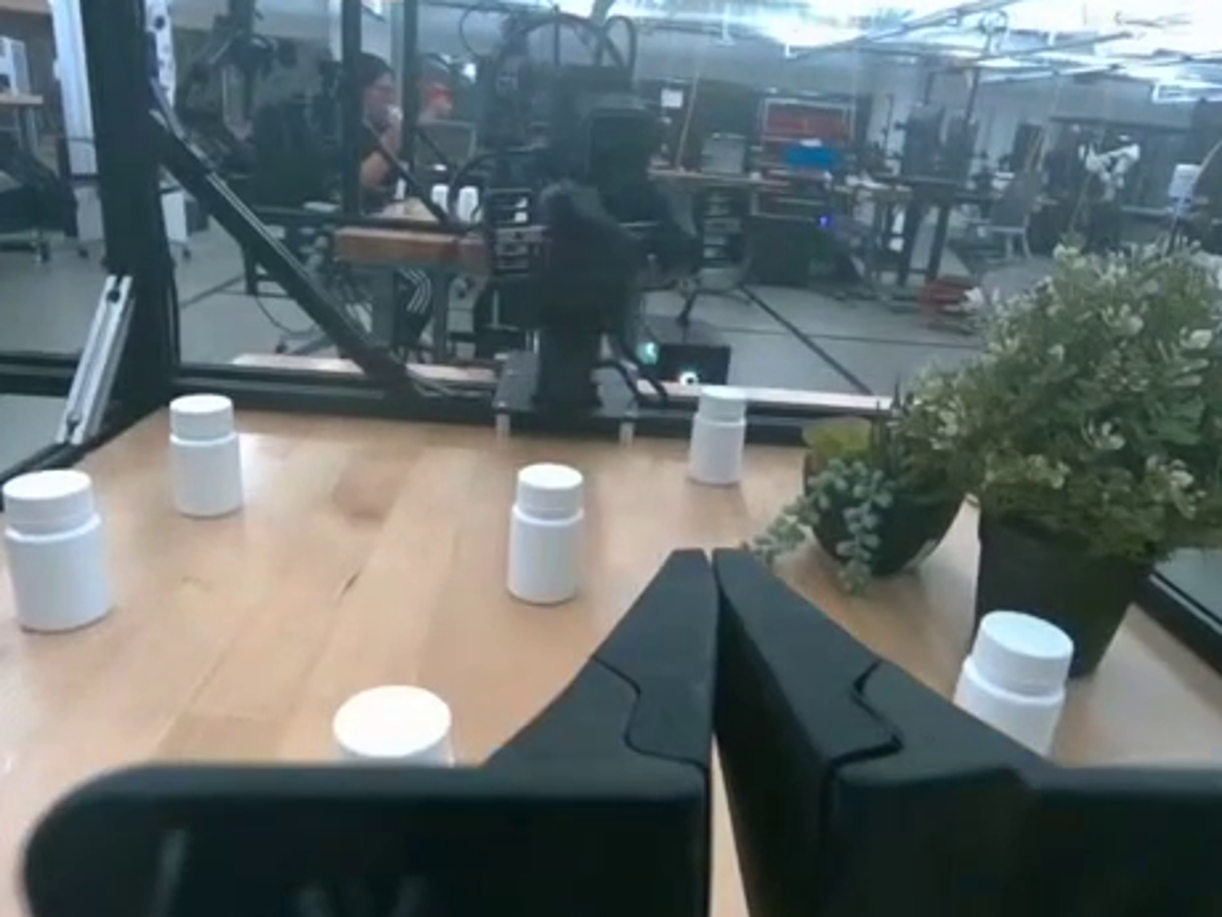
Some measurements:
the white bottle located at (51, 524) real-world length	78 millimetres
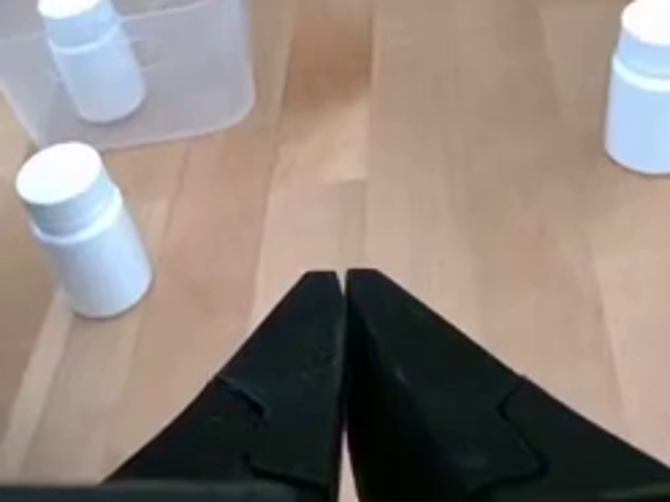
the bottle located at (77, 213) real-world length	78 millimetres
